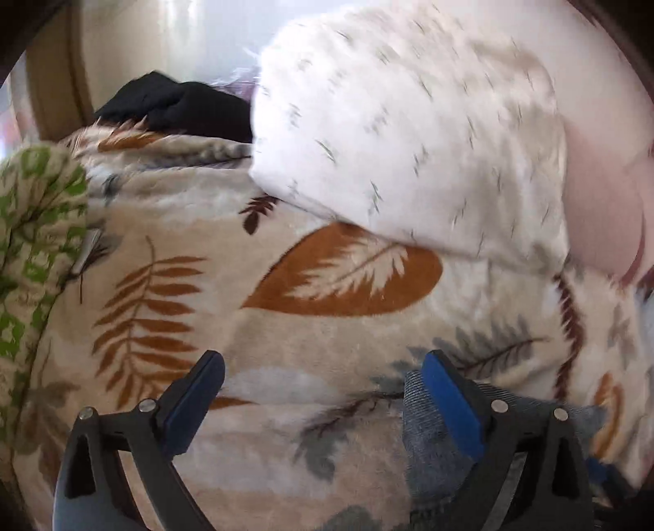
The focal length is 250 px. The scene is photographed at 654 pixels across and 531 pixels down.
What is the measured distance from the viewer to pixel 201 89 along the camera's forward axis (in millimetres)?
233

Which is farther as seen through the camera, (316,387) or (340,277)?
(340,277)

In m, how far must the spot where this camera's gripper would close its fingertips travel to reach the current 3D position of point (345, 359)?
0.038

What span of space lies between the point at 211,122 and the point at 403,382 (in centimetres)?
34.5

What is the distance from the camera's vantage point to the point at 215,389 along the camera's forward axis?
0.314ft

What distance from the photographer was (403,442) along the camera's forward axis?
5.02 inches

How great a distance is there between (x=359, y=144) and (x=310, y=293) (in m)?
0.126

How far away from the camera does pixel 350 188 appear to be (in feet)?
0.651

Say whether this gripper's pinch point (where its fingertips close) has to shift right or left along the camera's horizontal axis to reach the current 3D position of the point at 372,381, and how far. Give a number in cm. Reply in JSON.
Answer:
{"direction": "right", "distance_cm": 3.3}

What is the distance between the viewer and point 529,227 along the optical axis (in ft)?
0.583

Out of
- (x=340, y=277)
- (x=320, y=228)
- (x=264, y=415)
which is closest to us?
(x=264, y=415)

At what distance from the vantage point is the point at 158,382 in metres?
0.134

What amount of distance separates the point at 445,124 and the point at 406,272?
0.132 meters

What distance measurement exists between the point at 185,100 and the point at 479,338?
1.386 ft

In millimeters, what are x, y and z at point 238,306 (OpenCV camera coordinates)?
(-62, 19, 176)

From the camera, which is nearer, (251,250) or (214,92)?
(251,250)

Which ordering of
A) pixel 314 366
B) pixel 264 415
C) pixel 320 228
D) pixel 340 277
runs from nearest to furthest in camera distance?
pixel 264 415
pixel 314 366
pixel 340 277
pixel 320 228

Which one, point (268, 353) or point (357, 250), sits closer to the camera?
point (268, 353)

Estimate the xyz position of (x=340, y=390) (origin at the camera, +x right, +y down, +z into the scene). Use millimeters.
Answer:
(11, 69, 147)

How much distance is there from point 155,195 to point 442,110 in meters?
0.305

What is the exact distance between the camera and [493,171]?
0.533ft

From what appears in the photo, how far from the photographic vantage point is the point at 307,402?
0.141 metres

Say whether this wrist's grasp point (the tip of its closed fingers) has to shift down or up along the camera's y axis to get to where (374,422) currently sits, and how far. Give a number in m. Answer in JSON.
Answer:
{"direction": "down", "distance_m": 0.052}

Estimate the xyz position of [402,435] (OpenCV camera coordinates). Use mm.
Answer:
(49, 95, 128)

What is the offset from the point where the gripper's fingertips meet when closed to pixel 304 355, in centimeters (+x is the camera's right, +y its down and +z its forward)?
(-1.2, 1.4, 3.0)

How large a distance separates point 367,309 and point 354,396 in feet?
0.215

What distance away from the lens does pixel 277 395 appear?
0.467 feet
